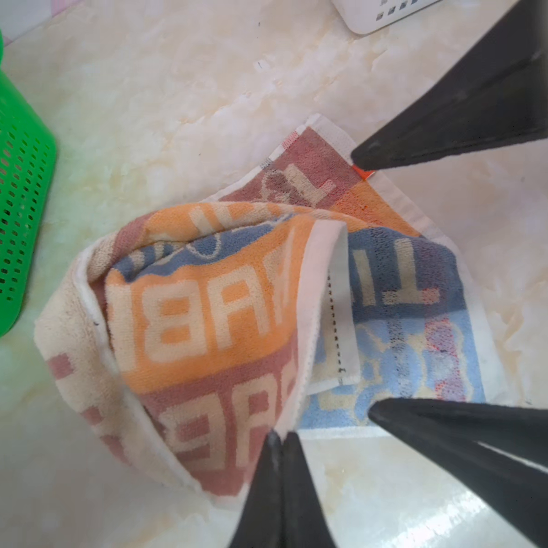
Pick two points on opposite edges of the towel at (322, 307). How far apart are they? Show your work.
True size ~ 24.0 cm
Edge pixels: (98, 436), (445, 238)
Size in pixels = sqrt((445 - 98)**2 + (436 - 238)**2) = 400 px
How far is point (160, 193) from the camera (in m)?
0.27
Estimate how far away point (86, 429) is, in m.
0.23
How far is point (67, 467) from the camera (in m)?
0.22
